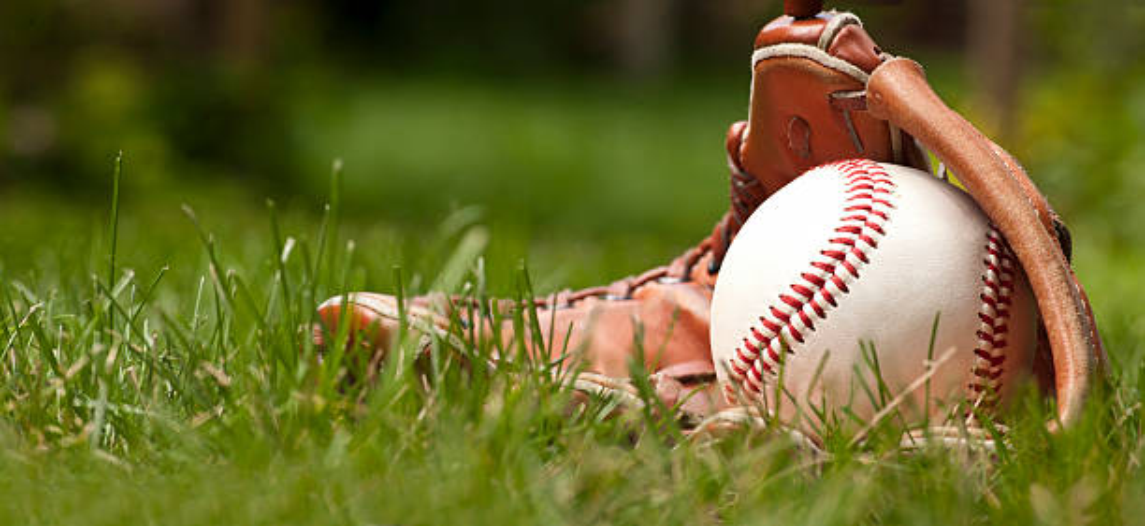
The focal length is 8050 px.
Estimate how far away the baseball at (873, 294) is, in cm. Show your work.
Edge pixels: (710, 303), (1035, 303)
Actual span ≈ 6.7 cm
Span in the image = 1035 - 710 = 325 px
Depth = focal length × actual span / span in the image = 8050 × 6.7 / 325 = 166.0 cm
